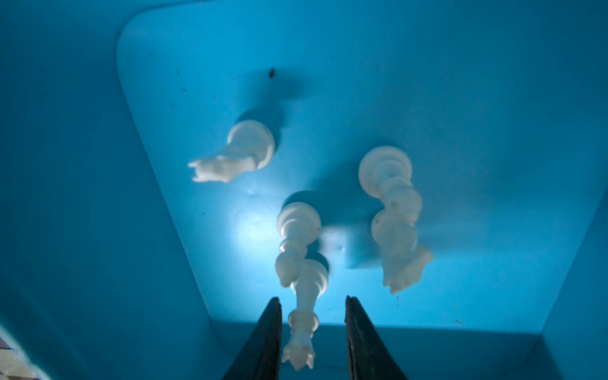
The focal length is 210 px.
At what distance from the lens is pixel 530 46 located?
0.219 ft

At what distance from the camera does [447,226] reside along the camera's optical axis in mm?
93

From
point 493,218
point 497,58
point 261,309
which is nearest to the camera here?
point 497,58

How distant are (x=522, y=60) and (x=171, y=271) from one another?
0.517ft

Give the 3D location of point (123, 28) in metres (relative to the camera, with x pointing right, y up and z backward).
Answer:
(-0.065, 0.051, -0.073)

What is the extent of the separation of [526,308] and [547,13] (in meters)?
0.119

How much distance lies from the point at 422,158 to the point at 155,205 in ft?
0.372

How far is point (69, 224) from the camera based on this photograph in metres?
0.063

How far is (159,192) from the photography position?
0.316ft

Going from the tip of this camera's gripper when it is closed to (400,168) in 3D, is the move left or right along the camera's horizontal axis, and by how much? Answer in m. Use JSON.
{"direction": "right", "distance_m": 0.032}

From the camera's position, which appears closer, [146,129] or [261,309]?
[146,129]

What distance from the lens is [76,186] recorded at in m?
0.065

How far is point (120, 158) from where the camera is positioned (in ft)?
0.259

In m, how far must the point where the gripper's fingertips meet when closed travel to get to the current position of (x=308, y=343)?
0.017

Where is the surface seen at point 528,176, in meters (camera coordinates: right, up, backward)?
(0.083, 0.004, -0.082)

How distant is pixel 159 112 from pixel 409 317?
5.88 inches

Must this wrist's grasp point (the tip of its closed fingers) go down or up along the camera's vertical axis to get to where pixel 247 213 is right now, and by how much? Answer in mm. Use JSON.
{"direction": "up", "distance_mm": 39}

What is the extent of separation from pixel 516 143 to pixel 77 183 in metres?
0.147

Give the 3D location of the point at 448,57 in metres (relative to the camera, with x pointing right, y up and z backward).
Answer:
(0.044, 0.040, -0.070)

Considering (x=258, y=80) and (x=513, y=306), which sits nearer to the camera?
(x=258, y=80)

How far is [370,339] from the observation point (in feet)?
0.227

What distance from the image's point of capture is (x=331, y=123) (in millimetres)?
81

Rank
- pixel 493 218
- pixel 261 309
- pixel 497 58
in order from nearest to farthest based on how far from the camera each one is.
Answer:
pixel 497 58, pixel 493 218, pixel 261 309

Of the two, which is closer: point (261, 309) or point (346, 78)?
point (346, 78)

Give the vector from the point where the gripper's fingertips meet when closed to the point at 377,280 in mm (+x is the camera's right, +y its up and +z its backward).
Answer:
(34, 6, -14)

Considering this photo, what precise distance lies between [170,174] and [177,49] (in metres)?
0.047

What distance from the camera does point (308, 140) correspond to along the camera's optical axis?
84mm
